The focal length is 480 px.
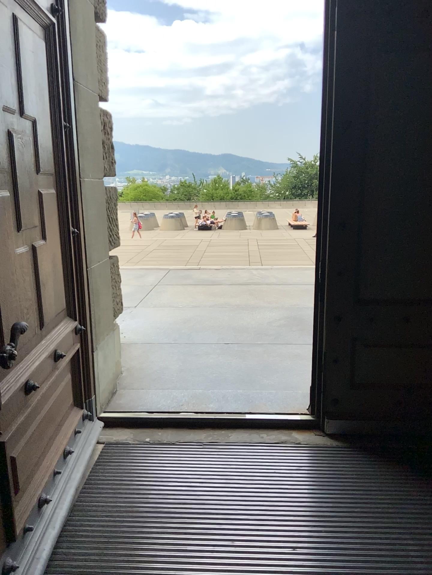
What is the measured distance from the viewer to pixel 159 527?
207 cm

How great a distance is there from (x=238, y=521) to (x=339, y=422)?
972mm

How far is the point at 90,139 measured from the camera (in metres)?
2.74

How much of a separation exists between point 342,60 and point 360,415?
1.96 metres

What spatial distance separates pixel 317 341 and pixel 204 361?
137 centimetres

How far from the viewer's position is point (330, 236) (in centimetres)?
263

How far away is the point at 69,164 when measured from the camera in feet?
7.87

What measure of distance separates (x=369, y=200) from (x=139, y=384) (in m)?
2.03

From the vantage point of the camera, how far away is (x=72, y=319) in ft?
8.08

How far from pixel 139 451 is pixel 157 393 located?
2.28 ft

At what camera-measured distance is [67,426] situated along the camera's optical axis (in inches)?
93.6

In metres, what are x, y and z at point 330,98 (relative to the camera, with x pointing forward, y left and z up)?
(2.46, -0.59, 0.96)

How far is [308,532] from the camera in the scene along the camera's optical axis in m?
2.04

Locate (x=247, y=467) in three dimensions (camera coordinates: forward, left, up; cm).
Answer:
(251, -16, -95)

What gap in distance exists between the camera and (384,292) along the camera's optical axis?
2.67m

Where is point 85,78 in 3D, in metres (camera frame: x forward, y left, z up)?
(2.63, 0.72, 1.14)

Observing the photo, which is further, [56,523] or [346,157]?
[346,157]

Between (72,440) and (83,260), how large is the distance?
943 mm

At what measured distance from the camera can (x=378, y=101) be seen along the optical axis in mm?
2475

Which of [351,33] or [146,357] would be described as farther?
[146,357]

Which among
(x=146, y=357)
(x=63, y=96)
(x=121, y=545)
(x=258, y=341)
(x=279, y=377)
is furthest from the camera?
(x=258, y=341)

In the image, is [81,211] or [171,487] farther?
[81,211]

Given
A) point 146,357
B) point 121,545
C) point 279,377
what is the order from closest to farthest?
1. point 121,545
2. point 279,377
3. point 146,357
